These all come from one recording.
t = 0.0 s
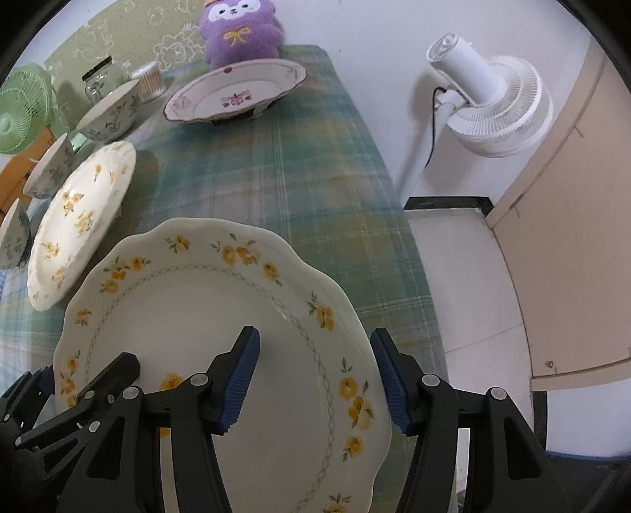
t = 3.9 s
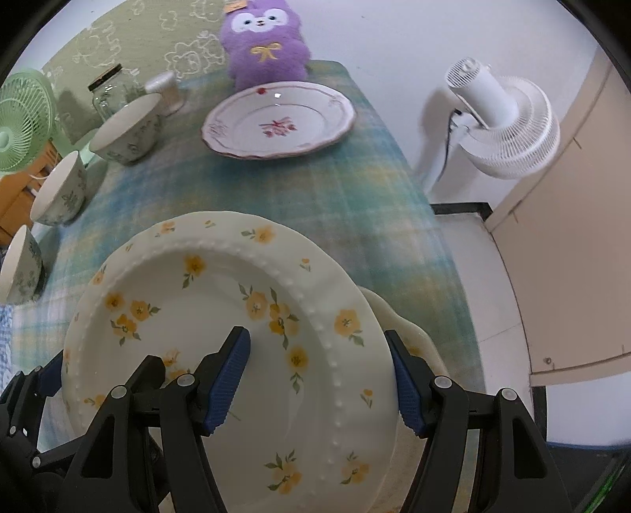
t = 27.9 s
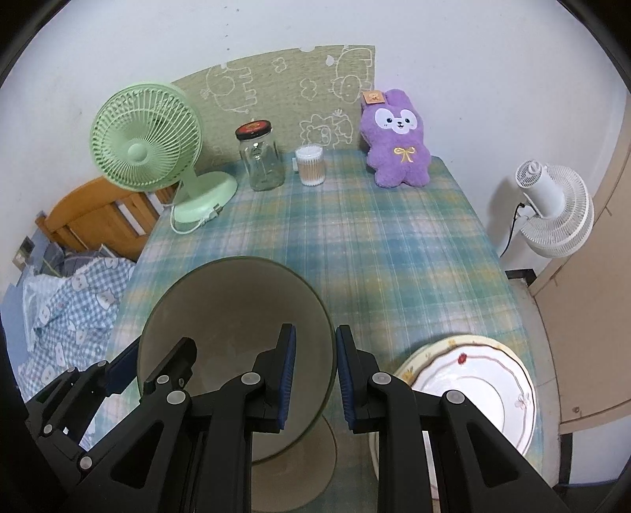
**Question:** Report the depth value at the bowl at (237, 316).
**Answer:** 0.165 metres

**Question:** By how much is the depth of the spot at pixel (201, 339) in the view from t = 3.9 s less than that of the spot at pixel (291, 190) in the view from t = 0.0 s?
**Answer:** 0.051 metres

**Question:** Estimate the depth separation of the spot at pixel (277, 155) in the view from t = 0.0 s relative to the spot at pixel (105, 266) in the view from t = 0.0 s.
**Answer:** 0.074 metres

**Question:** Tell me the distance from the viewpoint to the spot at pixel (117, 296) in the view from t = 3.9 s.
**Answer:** 0.116 metres

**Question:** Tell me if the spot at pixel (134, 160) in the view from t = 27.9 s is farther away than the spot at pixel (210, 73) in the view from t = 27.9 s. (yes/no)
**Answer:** no

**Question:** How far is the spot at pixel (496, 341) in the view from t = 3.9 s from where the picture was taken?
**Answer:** 0.828 metres

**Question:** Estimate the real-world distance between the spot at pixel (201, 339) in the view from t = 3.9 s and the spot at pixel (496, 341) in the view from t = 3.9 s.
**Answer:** 1.160 metres

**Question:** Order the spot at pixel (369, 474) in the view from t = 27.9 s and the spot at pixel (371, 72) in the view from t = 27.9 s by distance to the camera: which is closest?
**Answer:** the spot at pixel (369, 474) in the view from t = 27.9 s

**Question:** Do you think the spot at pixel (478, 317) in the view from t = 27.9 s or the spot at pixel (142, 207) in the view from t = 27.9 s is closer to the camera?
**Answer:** the spot at pixel (478, 317) in the view from t = 27.9 s

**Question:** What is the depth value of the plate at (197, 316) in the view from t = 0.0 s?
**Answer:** 0.129 metres

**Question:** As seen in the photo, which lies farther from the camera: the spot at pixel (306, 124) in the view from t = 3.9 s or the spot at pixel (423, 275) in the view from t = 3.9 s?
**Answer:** the spot at pixel (306, 124) in the view from t = 3.9 s

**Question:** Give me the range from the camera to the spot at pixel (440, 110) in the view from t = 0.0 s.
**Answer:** 0.381 metres

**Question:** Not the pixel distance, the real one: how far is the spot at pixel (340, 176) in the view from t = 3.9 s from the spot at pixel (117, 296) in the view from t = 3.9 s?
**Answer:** 0.217 metres

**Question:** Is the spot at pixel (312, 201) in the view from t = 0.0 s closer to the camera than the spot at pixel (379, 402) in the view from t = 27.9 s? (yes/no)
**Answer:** no

